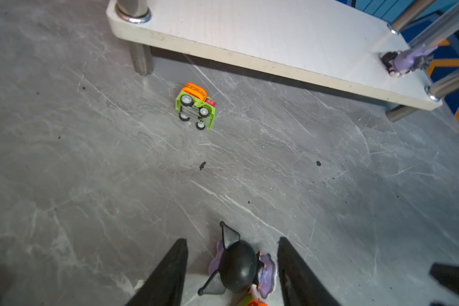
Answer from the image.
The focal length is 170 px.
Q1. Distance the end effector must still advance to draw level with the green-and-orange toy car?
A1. Approx. 0.131 m

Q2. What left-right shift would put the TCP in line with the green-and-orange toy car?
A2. 0.039 m left

